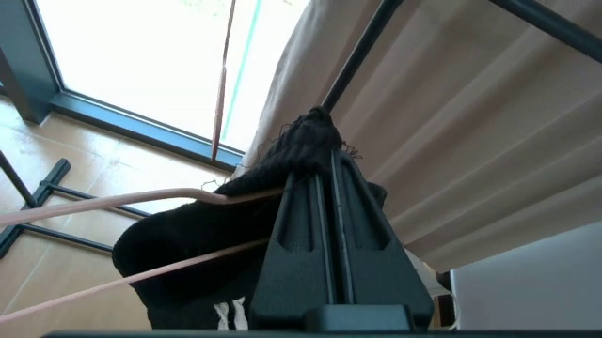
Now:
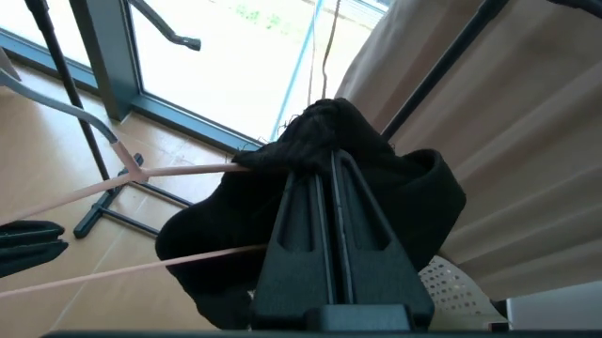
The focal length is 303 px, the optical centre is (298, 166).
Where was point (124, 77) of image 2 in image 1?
[37, 73]
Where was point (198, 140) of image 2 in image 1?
[133, 139]
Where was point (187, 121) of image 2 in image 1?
[121, 120]
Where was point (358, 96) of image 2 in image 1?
[291, 85]
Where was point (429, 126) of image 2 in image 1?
[365, 113]
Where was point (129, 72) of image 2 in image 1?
[42, 68]
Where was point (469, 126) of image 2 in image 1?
[402, 111]
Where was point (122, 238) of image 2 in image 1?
[50, 255]
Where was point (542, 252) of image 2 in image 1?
[476, 225]
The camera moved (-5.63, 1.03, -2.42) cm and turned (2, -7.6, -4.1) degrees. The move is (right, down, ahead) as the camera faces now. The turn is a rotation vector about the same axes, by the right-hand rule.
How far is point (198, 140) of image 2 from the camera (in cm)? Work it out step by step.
In image 1: (133, 139)
Lens distortion: small
With the camera's turn undone = (133, 139) rotated by (-2, 7.6, 4.1) degrees = (184, 141)
Parallax in x = 184 - 198 = -14 px
Pixels from centre = 184 - 298 = -114 px
Depth = (focal length · move right - pixels from centre · move ahead) / parallax = (303 · (-5.63) - (-114) · (-2.42)) / (-14) = (-1705.89 - 275.88) / (-14) = -1981.77 / (-14) = 141.6 cm
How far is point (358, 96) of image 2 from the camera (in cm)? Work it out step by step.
In image 1: (291, 85)
Lens distortion: small
With the camera's turn undone = (291, 85) rotated by (-2, 7.6, 4.1) degrees = (337, 97)
Parallax in x = 337 - 358 = -21 px
Pixels from centre = 337 - 298 = 39 px
Depth = (focal length · move right - pixels from centre · move ahead) / parallax = (303 · (-5.63) - 39 · (-2.42)) / (-21) = (-1705.89 - (-94.38)) / (-21) = -1611.51 / (-21) = 76.7 cm
